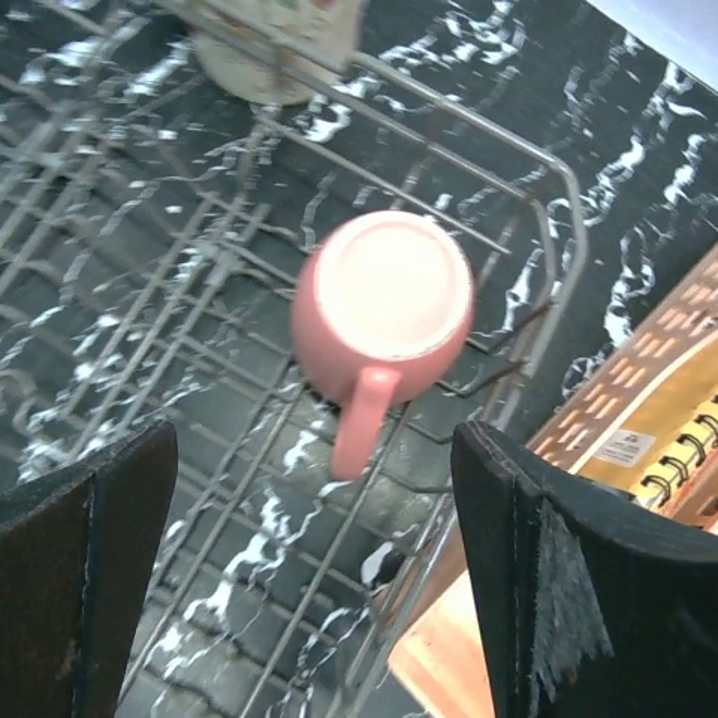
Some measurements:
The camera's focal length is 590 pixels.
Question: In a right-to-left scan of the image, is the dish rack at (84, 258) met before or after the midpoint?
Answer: after

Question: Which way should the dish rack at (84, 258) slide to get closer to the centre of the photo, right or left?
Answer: right

